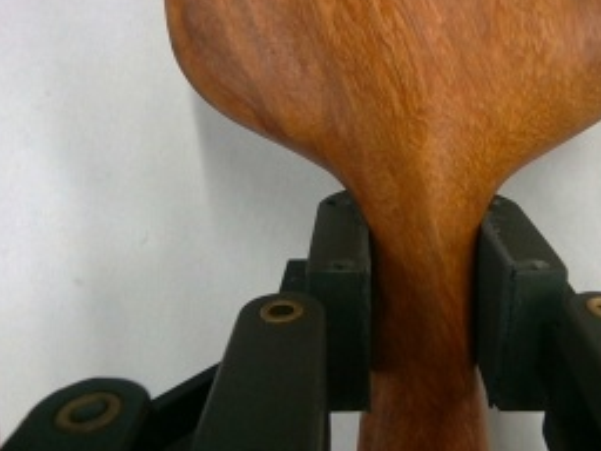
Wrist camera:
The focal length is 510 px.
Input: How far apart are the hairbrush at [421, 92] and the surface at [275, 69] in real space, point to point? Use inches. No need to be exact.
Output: about 1 in
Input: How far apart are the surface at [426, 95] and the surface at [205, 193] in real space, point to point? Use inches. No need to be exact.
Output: about 2 in
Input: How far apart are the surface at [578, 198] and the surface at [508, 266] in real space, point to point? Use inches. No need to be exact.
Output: about 2 in
